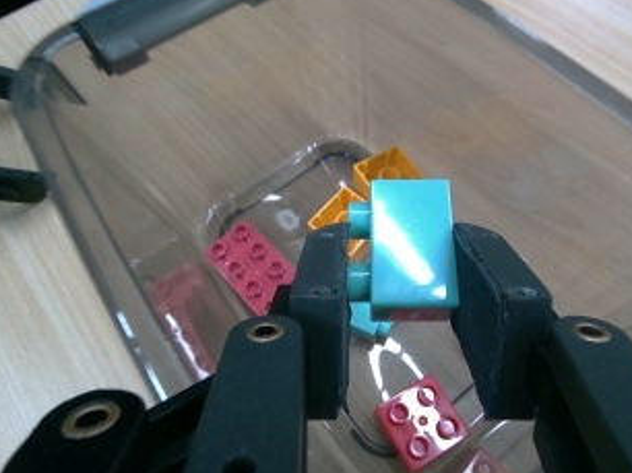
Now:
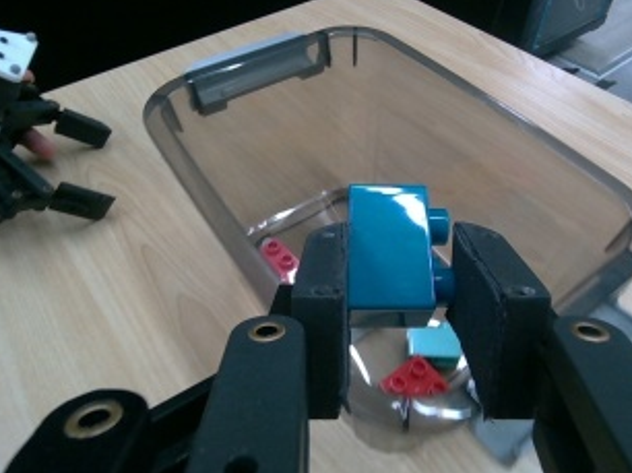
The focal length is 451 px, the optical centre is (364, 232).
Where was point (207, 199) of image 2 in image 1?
[92, 231]
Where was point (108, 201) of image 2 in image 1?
[43, 180]
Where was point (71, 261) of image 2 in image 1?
[10, 256]
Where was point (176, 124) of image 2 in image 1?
[74, 95]
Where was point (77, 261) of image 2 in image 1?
[17, 256]
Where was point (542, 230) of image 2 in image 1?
[587, 216]
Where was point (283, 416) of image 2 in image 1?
on the gripper
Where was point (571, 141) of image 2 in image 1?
[620, 55]
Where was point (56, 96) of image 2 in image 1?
out of view
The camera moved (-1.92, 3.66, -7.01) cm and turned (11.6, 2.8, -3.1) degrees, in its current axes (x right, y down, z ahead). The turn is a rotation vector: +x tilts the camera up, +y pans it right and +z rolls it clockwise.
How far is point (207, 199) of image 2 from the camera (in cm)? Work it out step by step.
In image 1: (92, 231)
Lens distortion: small
With the camera's turn undone = (92, 231) rotated by (-11.6, -2.8, 3.1) degrees = (54, 309)
Shift in x = 54 - 207 = -153 px
Pixels from centre = 54 - 364 = -310 px
Depth = (focal length * move right - pixels from centre * move ahead) / shift = (451 * (-1.92) - (-310) * (-7.01)) / (-153) = (-865.92 - 2173.1) / (-153) = -3039.02 / (-153) = 19.9 cm
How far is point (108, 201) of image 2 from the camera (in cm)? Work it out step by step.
In image 1: (43, 180)
Lens distortion: small
With the camera's turn undone = (43, 180) rotated by (-11.6, -2.8, 3.1) degrees = (12, 253)
Shift in x = 12 - 108 = -96 px
Pixels from centre = 12 - 364 = -352 px
Depth = (focal length * move right - pixels from centre * move ahead) / shift = (451 * (-1.92) - (-352) * (-7.01)) / (-96) = (-865.92 - 2467.52) / (-96) = -3333.44 / (-96) = 34.7 cm
